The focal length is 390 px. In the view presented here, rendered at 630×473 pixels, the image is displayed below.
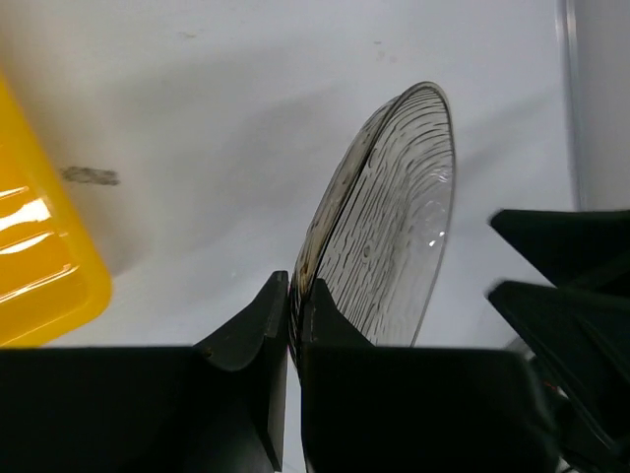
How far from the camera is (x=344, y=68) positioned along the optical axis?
329mm

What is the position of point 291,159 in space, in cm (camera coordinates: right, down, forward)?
(-1.9, -6.6, 31.7)

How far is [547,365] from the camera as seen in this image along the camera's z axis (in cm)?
17.8

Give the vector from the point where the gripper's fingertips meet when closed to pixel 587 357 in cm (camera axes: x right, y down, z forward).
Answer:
(12.7, 3.5, 2.1)

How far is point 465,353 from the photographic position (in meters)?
0.034

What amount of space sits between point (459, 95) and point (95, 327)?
1.298 ft

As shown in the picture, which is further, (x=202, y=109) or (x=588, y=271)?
(x=202, y=109)

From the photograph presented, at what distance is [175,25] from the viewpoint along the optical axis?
0.845ft

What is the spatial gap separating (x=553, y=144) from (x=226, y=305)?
1.557 ft

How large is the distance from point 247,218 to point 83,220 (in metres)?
0.112

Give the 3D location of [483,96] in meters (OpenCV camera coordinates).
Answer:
(0.187, -0.160, 0.426)

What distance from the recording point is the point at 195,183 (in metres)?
0.280

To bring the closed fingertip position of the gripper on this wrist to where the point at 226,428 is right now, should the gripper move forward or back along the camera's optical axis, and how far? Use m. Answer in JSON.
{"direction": "back", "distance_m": 0.095}

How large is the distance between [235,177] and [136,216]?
7.6 centimetres

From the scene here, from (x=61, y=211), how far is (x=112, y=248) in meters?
0.072

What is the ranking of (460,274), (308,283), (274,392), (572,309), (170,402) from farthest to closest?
(460,274) > (572,309) > (308,283) > (274,392) > (170,402)

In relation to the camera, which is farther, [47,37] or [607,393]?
[47,37]

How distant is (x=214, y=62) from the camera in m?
0.274

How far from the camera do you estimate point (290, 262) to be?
0.331 m

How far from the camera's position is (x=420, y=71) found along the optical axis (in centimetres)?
37.3

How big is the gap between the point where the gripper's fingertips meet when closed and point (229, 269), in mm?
166

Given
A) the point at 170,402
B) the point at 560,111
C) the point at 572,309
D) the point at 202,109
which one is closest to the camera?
the point at 170,402

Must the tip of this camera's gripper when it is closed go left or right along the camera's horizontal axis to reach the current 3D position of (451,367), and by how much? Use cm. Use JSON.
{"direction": "right", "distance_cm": 1.8}

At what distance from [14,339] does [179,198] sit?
0.423 feet

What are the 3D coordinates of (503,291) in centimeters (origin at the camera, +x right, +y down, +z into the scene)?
(8.5, 2.3, 17.4)

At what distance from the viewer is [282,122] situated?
307mm

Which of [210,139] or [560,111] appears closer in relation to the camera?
[210,139]
